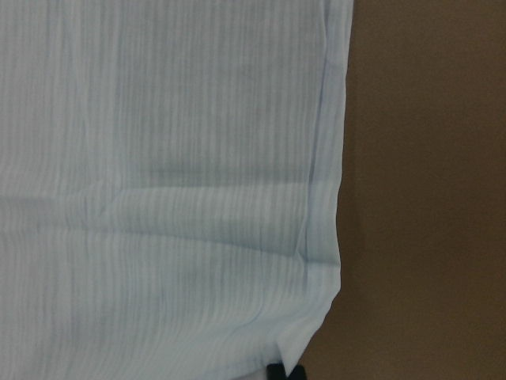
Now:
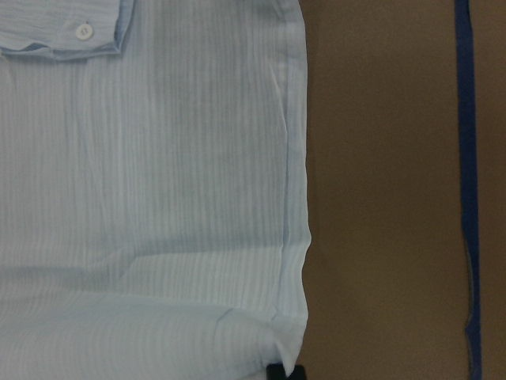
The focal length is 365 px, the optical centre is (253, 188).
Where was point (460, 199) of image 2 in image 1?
out of view
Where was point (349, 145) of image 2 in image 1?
[400, 63]
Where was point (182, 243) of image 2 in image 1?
[183, 174]
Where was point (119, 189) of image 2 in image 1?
[109, 104]
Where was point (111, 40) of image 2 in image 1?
out of view
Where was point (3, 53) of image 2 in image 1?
out of view
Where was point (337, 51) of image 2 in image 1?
out of view
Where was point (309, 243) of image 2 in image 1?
[342, 180]
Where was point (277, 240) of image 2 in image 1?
[302, 175]
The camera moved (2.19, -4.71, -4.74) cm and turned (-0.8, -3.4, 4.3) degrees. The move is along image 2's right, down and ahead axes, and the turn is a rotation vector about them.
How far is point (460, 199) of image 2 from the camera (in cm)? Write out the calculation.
Same point in image 1: out of view, so can't triangulate
Depth by eye ≈ 22.5 cm
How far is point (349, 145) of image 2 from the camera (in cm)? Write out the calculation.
Same point in image 1: (400, 63)
Lens distortion: small
Corrected for the turn = (400, 63) rotated by (0.8, 3.4, -4.3) degrees = (416, 42)
Disparity in y = 42 − 145 = -103 px
Pixels from centre = 42 − 188 = -146 px
Depth = (focal length × move down − pixels from centre × move ahead) ÷ disparity = (365 × (-4.71) − (-146) × (-4.74)) ÷ (-103) = (-1719.15 − 692.04) ÷ (-103) = -2411.19 ÷ (-103) = 23.4 cm
